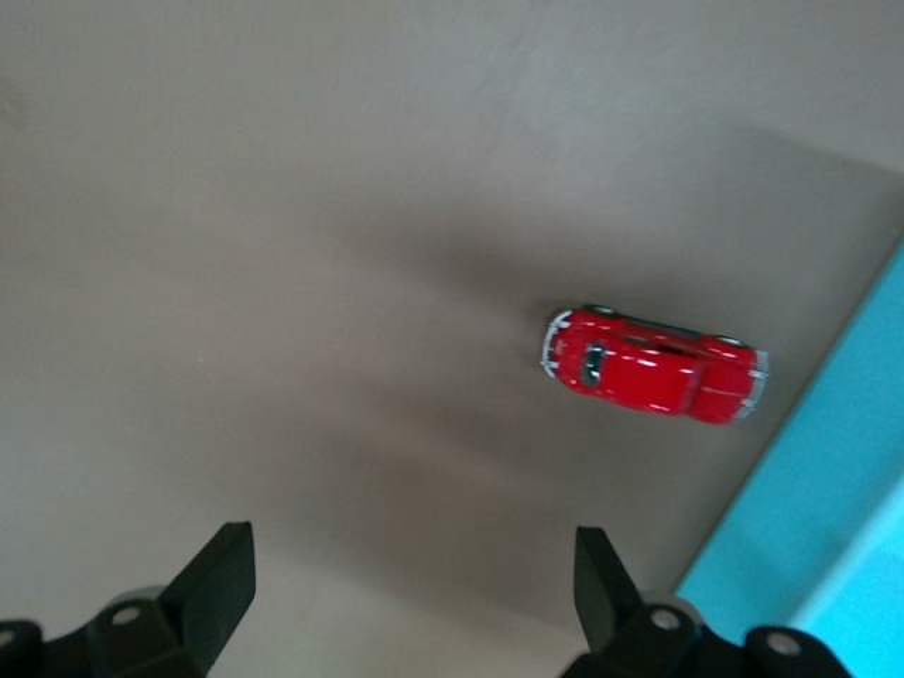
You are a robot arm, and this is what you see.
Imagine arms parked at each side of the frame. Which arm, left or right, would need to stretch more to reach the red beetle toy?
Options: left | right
left
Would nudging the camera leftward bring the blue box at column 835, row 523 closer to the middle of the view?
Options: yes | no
no
